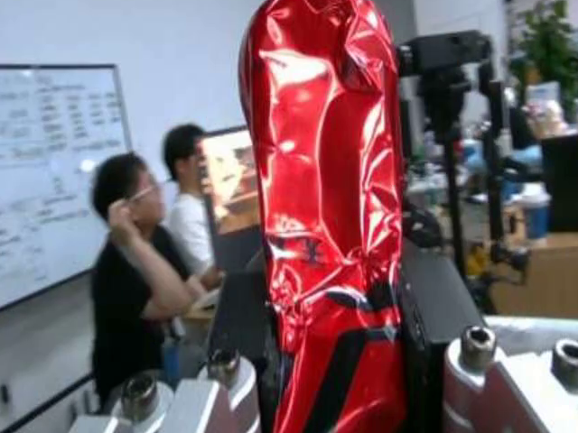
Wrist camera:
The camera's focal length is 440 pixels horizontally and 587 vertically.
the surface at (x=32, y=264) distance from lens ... 2.3 meters
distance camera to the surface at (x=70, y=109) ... 2.6 meters
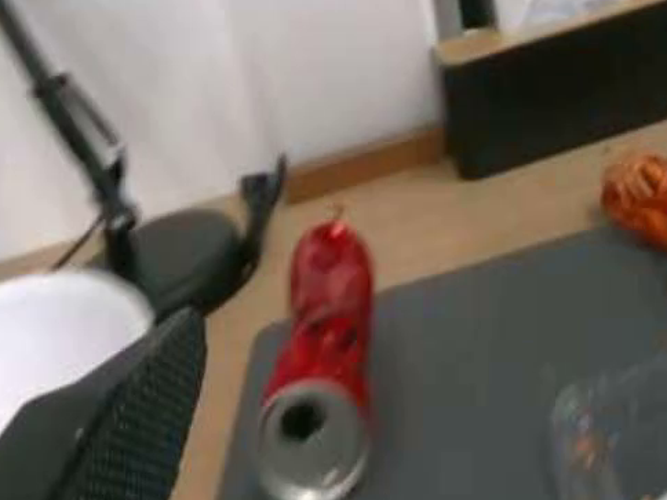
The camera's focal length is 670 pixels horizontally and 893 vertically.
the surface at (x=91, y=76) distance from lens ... 0.7 meters
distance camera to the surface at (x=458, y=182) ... 0.6 meters
